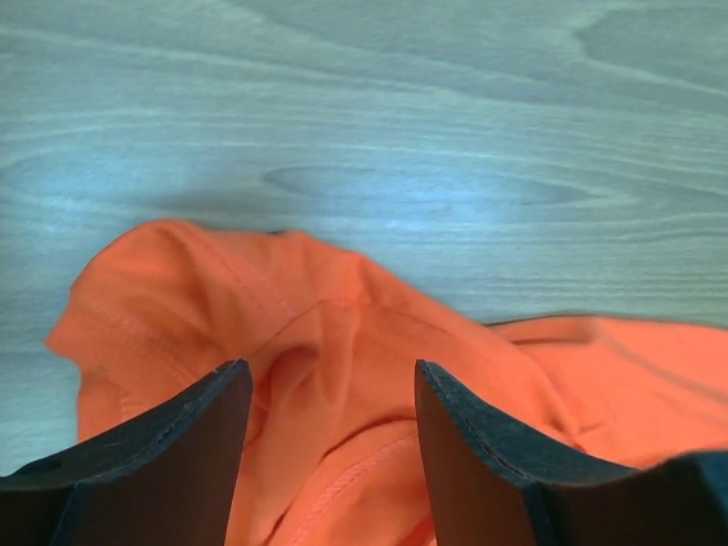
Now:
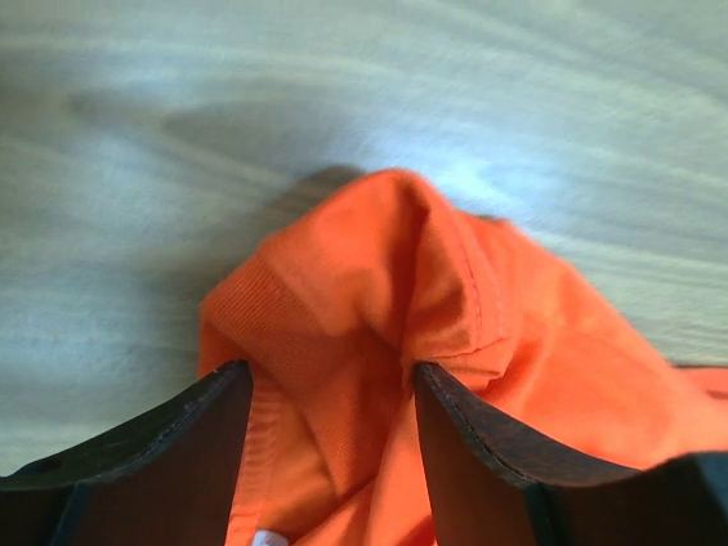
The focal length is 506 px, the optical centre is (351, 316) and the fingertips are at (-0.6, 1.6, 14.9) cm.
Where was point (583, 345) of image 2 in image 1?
[384, 318]
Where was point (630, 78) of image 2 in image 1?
[378, 86]
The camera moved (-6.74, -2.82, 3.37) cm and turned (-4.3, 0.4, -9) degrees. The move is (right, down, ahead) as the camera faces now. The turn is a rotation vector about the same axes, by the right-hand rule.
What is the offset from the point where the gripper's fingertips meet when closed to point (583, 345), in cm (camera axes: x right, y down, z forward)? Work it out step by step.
Same point in image 1: (384, 318)
Lens distortion: small
Without the rotation = (384, 318) rotated by (4.3, -0.4, 9) degrees = (383, 285)
Parallax in x = 383 - 583 = -200 px
Pixels from centre = 383 - 351 = 32 px
Depth = (focal length * move right - pixels from centre * move ahead) / parallax = (506 * (-6.74) - 32 * 3.37) / (-200) = (-3410.44 - 107.84) / (-200) = -3518.28 / (-200) = 17.6 cm
Right of the camera = (x - centre x) * depth / focal length = (583 - 351) * 17.6 / 506 = 8.1 cm
Down from the camera = (y - centre y) * depth / focal length = (345 - 316) * 17.6 / 506 = 1.0 cm
From the fingertips = (right, down, depth) - fingertips = (8.1, 1.0, 17.6) - (-0.6, 1.6, 14.9) = (8.7, -0.6, 2.7) cm
Between the fingers? no
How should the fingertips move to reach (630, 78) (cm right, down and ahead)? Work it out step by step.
Same point in image 1: (378, 86)
Lens distortion: small
Without the rotation = (378, 86) rotated by (4.3, -0.4, 9) degrees = (415, 46)
Parallax in x = 415 - 630 = -215 px
Pixels from centre = 415 - 351 = 64 px
Depth = (focal length * move right - pixels from centre * move ahead) / parallax = (506 * (-6.74) - 64 * 3.37) / (-215) = (-3410.44 - 215.68) / (-215) = -3626.12 / (-215) = 16.9 cm
Right of the camera: about 9.5 cm
Down from the camera: about -8.1 cm
From the fingertips = (right, down, depth) - fingertips = (9.5, -8.1, 16.9) - (-0.6, 1.6, 14.9) = (10.1, -9.7, 2.0) cm
Between the fingers? no
